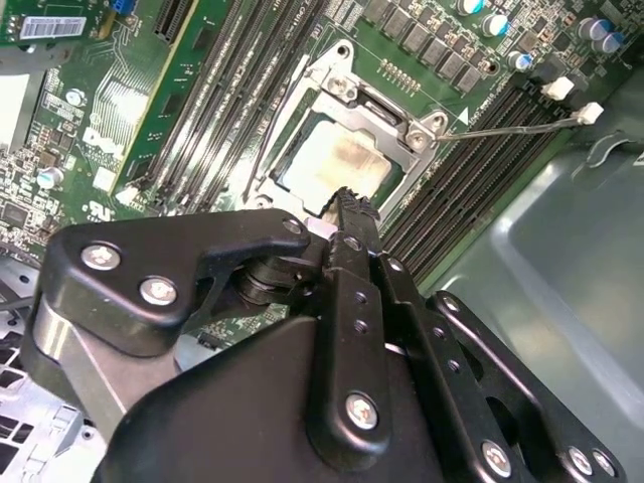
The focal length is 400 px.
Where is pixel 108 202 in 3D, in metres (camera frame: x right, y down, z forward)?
(-0.111, -0.019, 0.209)

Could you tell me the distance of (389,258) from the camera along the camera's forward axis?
0.136 m

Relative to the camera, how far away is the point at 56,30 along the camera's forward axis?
5.13 inches

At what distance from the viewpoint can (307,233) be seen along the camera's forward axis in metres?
0.121

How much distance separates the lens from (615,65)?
182 mm

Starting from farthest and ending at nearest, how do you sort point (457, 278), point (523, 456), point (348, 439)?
point (457, 278) → point (523, 456) → point (348, 439)

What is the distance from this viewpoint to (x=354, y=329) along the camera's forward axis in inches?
3.19

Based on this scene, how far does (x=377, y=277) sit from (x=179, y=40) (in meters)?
0.109

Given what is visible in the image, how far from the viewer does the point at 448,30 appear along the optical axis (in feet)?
0.565

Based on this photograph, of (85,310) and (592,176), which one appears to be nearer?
(85,310)

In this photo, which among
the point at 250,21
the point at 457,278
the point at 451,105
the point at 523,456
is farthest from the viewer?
the point at 457,278

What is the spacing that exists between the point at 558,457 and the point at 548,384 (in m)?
0.085

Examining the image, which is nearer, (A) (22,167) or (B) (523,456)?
(B) (523,456)

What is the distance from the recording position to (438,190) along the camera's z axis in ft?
0.686

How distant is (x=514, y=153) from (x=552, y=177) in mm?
25

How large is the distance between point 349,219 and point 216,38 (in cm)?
9.9

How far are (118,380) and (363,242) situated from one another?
9.1cm

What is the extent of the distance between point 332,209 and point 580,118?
121 millimetres

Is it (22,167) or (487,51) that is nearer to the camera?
(487,51)

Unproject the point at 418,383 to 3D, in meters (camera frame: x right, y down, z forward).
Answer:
(0.020, 0.030, 0.083)

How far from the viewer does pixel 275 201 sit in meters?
0.204

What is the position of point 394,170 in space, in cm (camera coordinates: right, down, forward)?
(3.7, -3.4, 19.9)

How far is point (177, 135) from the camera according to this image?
18.8 centimetres
